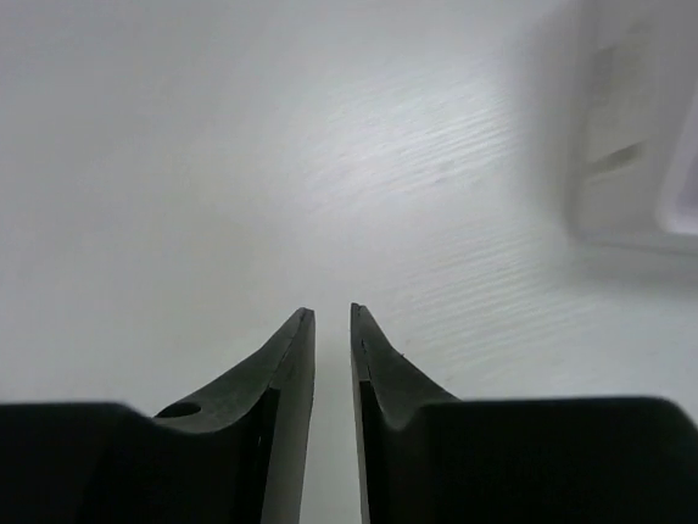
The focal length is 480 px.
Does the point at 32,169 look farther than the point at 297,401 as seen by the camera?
Yes

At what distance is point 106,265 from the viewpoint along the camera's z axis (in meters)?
0.239

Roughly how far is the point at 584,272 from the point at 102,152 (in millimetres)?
247

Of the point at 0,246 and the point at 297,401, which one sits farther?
the point at 0,246

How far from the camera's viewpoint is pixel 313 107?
238 mm

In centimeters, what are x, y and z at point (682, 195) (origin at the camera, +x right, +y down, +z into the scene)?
(12.4, -2.5, 17.6)

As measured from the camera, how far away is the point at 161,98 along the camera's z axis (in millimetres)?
238

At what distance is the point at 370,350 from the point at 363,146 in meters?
0.153

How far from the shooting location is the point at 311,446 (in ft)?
0.783

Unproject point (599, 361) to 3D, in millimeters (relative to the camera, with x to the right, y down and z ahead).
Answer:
(124, 49, 238)

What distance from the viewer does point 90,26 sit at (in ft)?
0.782

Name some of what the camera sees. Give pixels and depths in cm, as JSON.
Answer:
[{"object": "table", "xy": [201, 141], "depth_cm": 23.8}, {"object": "box", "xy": [676, 117], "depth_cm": 18.3}]

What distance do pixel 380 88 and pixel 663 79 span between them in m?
0.122

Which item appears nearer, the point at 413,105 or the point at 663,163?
the point at 663,163

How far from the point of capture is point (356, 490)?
238 millimetres

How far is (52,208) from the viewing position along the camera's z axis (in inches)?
9.40

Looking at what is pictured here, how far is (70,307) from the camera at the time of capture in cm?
23.9

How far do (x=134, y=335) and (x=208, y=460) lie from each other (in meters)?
0.213
